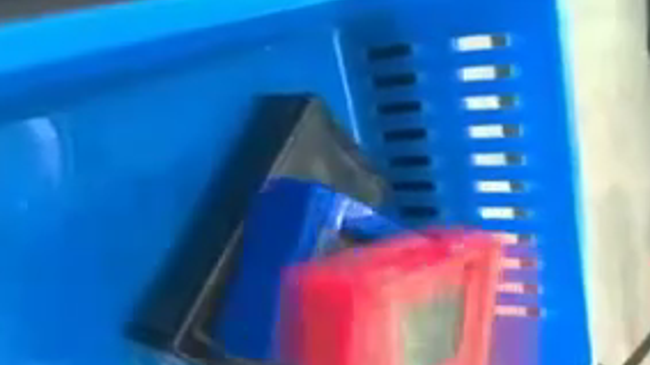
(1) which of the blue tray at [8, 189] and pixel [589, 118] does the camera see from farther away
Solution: pixel [589, 118]
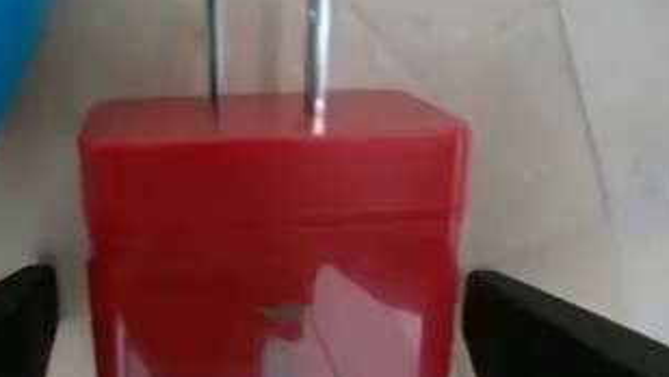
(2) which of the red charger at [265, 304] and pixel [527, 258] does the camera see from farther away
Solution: pixel [527, 258]
